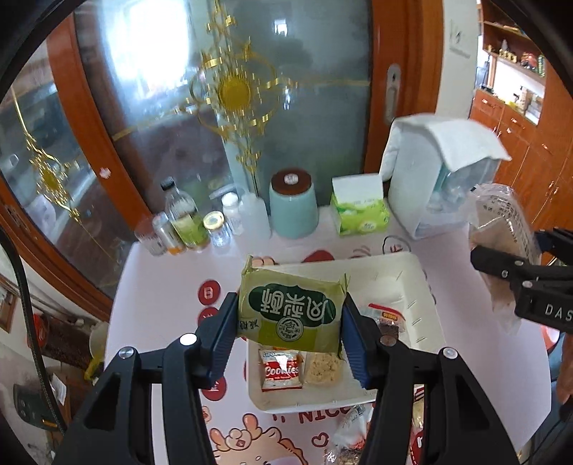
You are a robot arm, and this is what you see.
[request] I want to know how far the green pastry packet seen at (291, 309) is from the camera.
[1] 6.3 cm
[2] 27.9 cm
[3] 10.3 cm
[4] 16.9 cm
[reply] 3
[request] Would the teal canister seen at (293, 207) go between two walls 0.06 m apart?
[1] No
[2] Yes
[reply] 1
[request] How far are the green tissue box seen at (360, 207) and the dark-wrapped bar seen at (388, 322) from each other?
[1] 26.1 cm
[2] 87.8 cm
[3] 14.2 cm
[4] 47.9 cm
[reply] 1
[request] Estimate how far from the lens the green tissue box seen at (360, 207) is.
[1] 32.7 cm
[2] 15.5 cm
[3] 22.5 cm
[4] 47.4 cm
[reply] 4
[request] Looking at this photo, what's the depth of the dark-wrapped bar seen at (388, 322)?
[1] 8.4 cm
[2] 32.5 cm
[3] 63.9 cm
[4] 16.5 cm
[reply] 2
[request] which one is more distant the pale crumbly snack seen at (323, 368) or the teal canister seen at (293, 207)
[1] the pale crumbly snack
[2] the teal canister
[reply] 2
